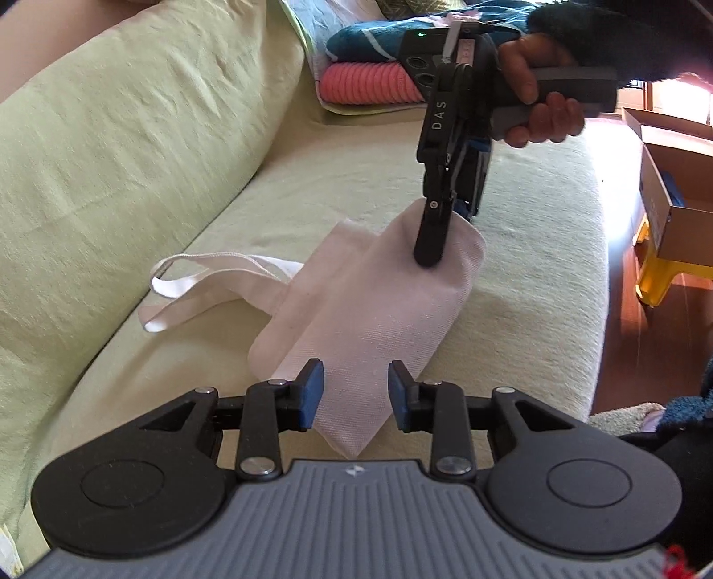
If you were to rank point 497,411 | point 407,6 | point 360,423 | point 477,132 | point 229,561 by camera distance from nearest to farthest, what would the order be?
point 229,561
point 497,411
point 360,423
point 477,132
point 407,6

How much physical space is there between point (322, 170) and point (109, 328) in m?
0.41

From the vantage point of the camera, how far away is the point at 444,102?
0.586 ft

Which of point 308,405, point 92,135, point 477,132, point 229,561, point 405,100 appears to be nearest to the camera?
point 229,561

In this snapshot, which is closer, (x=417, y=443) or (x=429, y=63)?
(x=417, y=443)

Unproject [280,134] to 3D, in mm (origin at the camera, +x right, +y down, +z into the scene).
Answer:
(-157, -317, 616)

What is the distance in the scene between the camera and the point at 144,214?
1.376ft

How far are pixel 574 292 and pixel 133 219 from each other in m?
0.54

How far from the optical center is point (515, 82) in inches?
7.19

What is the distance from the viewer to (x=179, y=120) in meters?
0.44

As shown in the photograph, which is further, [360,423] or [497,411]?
[360,423]

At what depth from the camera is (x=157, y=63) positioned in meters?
0.38

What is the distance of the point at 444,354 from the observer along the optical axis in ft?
0.70

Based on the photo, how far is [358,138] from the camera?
51.9 centimetres

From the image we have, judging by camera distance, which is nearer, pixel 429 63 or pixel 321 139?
pixel 429 63

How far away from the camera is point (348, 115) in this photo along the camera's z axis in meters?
0.65

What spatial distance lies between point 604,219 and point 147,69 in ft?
2.12

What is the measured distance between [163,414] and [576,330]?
0.23 meters

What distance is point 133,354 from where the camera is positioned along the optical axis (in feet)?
1.17

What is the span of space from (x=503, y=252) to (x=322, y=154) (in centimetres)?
37.9

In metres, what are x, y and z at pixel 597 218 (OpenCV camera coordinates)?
(0.219, -0.066, 0.242)

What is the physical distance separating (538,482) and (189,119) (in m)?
0.60

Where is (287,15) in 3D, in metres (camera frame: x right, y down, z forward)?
(-0.147, -0.578, 0.513)
